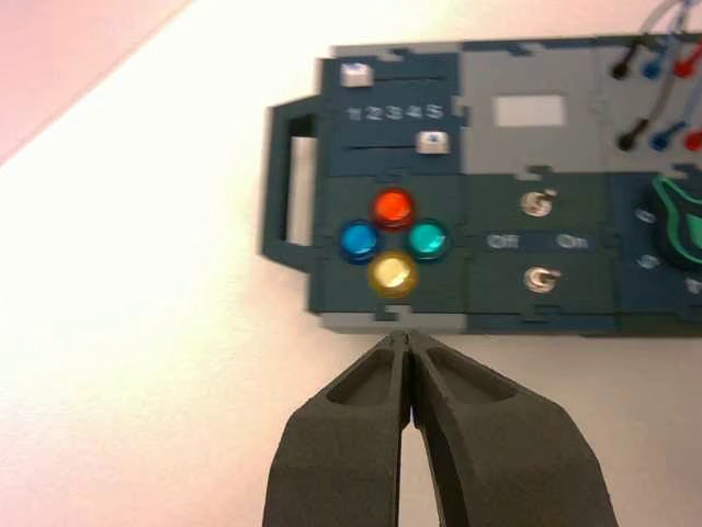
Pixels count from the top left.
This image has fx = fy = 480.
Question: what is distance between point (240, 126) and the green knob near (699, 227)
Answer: around 394 mm

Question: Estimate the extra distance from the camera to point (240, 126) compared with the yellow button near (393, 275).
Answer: around 152 mm

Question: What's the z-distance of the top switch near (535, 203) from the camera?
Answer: around 328 mm

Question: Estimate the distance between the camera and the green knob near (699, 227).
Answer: around 289 mm

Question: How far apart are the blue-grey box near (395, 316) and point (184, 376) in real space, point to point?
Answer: around 214 mm

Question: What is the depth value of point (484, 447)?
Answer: around 74 mm

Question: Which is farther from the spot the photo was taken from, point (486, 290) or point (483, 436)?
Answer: point (486, 290)

